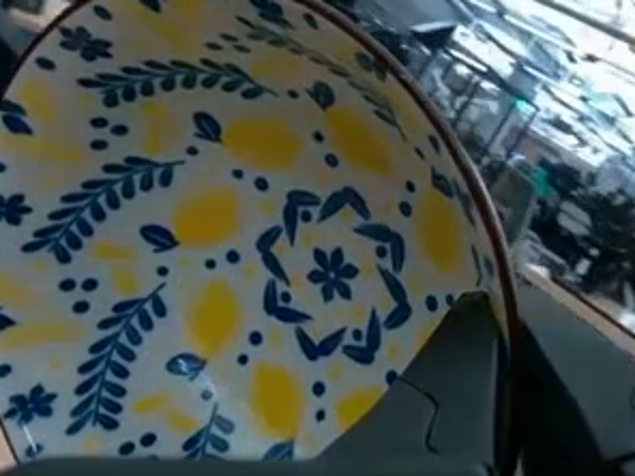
camera to the spot at pixel [410, 228] longer than camera to the spot at pixel [556, 436]?
Answer:
Yes.
What's the distance between the spot at pixel [410, 228] and the spot at pixel [556, 436]?
Answer:
2.7 in.
Please verify whether the lens is less than 5 in from the spot at pixel [318, 384].
Answer:
No.
Which one is more in the foreground, the spot at pixel [563, 288] or the spot at pixel [582, 22]?
Answer:
The spot at pixel [563, 288].
